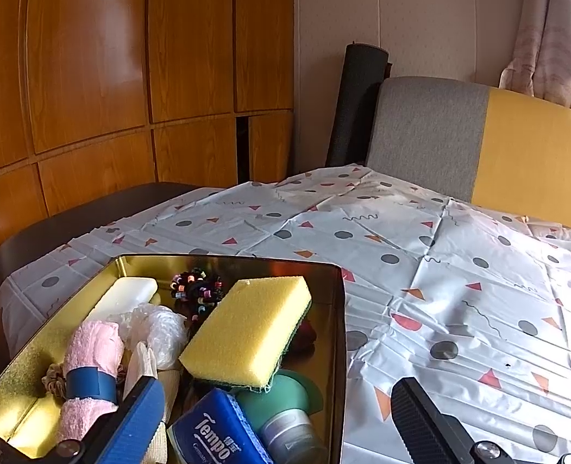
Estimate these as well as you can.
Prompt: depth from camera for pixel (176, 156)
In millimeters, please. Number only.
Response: 1077

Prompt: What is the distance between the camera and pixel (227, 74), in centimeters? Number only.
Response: 115.7

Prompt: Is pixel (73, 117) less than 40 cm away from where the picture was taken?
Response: No.

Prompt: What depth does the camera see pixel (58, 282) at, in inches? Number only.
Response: 16.5

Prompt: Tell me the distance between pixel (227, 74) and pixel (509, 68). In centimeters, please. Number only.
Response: 101.0

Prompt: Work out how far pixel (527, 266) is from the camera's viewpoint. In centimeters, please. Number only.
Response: 49.0

